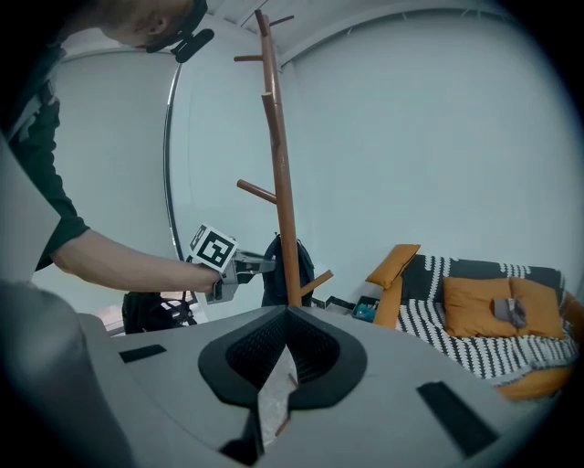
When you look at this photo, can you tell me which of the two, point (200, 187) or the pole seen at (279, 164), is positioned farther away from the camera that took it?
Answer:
Point (200, 187).
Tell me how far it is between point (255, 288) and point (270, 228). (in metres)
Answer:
0.485 m.
